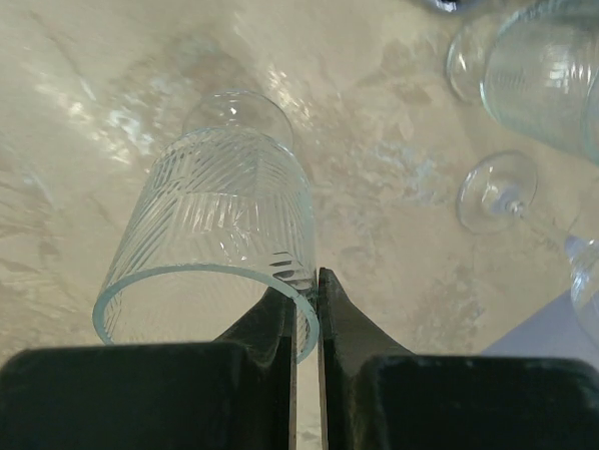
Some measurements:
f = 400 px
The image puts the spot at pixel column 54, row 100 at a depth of 0.212 meters.
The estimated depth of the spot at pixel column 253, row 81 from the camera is 0.228 meters.
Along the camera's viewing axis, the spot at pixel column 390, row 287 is 0.327 meters out.
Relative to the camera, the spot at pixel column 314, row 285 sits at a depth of 0.120 meters.
